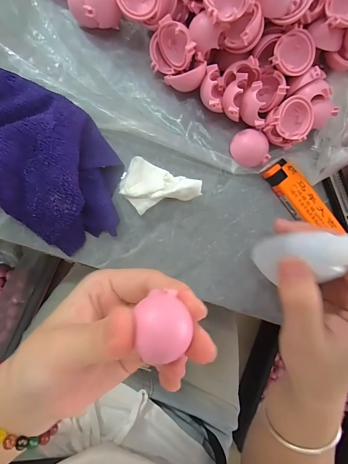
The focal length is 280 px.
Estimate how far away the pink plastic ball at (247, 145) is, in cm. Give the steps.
Endpoints: (229, 148), (269, 148)
Real size ≈ 3.1 cm
Size in the image = 269 - 229 = 40 px
Distance from the camera = focal length × real size / size in the image = 280 × 3.1 / 40 = 21.7 cm
